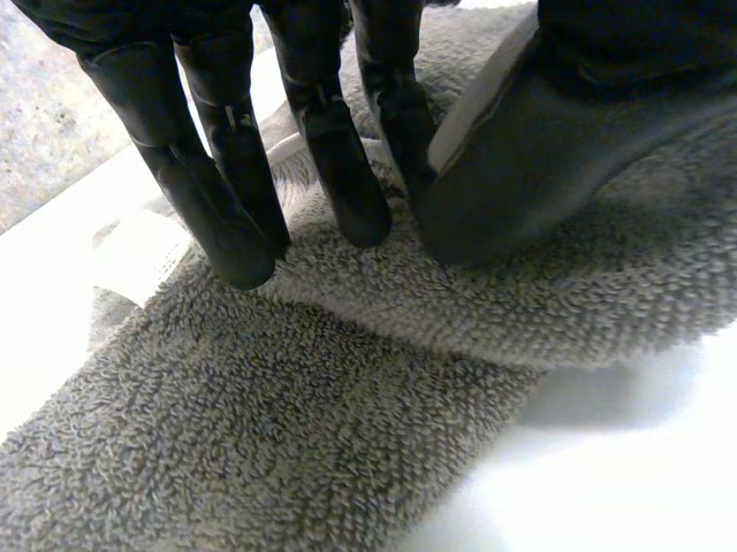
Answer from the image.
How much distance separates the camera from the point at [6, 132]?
approx. 56.7 cm

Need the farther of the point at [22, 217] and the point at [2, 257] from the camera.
the point at [22, 217]

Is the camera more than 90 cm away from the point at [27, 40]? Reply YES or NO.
NO

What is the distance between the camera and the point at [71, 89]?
approx. 62.6 cm

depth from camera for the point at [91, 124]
approx. 64.8 cm

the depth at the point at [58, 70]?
approx. 61.0 cm

